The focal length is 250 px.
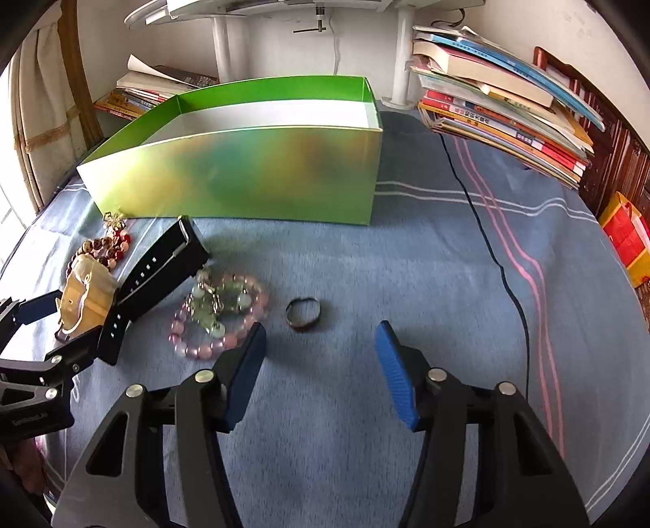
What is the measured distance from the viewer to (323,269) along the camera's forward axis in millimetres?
154

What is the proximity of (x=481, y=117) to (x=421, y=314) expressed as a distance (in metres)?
0.307

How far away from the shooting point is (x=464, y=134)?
27.3 centimetres

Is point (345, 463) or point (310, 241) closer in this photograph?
point (345, 463)

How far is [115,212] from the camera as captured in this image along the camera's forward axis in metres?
0.183

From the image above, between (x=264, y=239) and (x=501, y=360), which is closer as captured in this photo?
(x=501, y=360)

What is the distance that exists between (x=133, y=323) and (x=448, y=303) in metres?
0.201

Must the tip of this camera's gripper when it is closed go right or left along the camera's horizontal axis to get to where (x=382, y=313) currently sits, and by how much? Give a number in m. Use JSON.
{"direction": "right", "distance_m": 0.033}

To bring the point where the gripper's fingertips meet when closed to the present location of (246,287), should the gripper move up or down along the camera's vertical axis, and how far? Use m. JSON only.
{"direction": "up", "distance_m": 0.023}

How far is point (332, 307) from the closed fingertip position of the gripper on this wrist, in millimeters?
16

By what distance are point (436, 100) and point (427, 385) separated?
36.5cm

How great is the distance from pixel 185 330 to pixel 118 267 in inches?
4.01

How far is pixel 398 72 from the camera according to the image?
341 millimetres

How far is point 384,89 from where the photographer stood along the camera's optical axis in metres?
0.423

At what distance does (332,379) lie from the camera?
0.113 meters

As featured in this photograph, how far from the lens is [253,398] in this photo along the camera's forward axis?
0.106m

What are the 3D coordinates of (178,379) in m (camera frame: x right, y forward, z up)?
(-0.077, 0.109, -0.062)

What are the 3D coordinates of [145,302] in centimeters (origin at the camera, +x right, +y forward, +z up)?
(-11.0, 12.7, -2.4)

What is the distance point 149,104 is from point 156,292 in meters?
0.457

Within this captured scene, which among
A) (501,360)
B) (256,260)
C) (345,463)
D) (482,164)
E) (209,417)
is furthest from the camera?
(482,164)

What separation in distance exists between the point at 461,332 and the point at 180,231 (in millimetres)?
189

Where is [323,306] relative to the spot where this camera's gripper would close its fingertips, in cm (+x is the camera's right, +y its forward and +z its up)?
(0.0, 0.9, 1.3)

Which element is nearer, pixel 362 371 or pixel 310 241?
pixel 362 371

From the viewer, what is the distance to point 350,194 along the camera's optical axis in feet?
0.510

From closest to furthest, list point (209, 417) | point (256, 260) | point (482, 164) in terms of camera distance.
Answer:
point (209, 417) → point (256, 260) → point (482, 164)

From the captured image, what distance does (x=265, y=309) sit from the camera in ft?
0.448

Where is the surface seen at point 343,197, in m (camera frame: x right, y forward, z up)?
(0.014, 0.158, 0.043)
